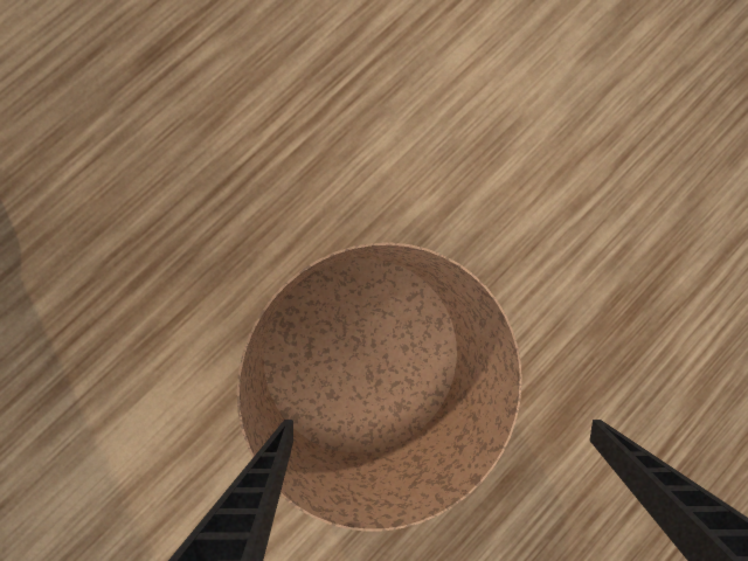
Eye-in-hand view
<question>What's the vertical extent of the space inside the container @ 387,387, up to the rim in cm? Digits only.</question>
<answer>6.7</answer>
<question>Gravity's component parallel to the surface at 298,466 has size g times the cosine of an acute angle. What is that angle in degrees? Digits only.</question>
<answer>3</answer>
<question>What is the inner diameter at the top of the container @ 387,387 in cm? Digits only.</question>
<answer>12.0</answer>
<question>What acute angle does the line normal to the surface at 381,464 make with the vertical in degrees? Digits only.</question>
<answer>86</answer>
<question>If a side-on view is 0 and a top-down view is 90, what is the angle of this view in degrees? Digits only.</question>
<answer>80</answer>
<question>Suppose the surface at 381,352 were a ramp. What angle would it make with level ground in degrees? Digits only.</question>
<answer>0</answer>
